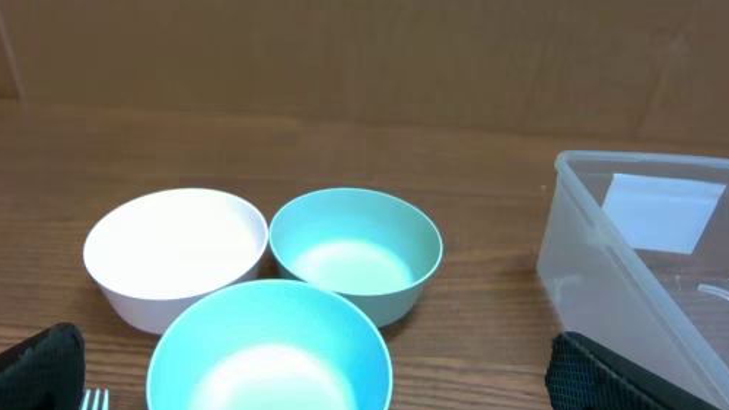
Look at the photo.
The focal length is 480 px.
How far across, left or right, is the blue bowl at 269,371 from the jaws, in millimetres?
Maybe 30 millimetres left.
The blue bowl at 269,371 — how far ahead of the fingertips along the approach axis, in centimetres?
Close to 13.0 centimetres.
